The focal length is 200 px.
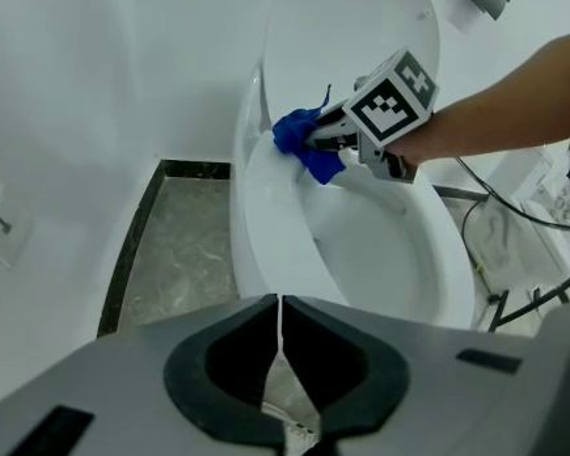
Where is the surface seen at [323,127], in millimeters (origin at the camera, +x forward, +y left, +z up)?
(260, -56, 144)

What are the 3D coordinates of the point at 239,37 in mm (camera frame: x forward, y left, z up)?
(402, 129, 542)

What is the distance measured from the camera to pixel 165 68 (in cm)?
43.1

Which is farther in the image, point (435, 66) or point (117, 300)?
point (117, 300)

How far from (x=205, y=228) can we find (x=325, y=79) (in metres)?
0.564

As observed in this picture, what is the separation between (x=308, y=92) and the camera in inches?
12.62

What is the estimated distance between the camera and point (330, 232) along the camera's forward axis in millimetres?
511

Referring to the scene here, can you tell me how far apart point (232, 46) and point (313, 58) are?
1.104 ft

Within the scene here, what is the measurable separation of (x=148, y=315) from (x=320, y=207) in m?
0.536

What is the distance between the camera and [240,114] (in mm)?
310

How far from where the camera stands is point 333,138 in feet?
0.805

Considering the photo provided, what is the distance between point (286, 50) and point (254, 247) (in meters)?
0.335

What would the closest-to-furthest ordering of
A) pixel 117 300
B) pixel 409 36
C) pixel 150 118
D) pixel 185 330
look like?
pixel 185 330 < pixel 409 36 < pixel 117 300 < pixel 150 118

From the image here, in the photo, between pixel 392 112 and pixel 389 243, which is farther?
pixel 389 243

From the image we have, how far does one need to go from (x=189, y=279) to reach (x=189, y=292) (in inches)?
1.56

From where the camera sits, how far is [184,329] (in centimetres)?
7.1

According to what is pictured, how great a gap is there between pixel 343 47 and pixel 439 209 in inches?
13.83

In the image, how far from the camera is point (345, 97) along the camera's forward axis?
1.083 ft

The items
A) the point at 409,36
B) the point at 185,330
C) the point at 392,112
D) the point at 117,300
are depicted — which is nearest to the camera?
the point at 185,330

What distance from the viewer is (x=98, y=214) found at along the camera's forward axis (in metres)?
0.399

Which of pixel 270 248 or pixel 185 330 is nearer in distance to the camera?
pixel 185 330

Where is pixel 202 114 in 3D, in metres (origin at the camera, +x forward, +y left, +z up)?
(0.578, 0.286, 0.386)

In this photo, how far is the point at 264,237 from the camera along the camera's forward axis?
0.213m
